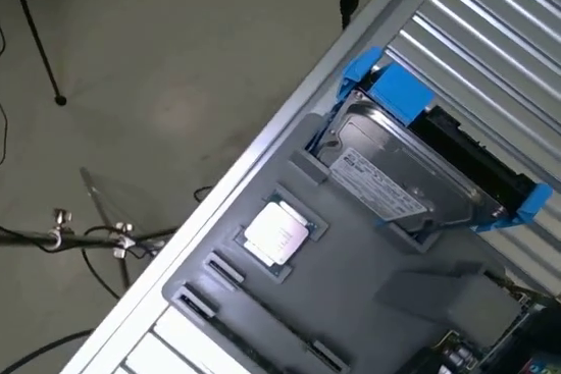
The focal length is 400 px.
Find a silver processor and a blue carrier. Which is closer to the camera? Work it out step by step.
Silver processor: at (276, 232), depth ≈ 33.0 cm
Blue carrier: at (402, 93), depth ≈ 19.2 cm
Depths: 19.2 < 33.0
Answer: blue carrier
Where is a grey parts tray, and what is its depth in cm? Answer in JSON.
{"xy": [388, 296], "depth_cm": 31.8}
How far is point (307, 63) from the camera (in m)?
1.22
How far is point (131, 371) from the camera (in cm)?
35.2
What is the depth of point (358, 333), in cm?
33.7
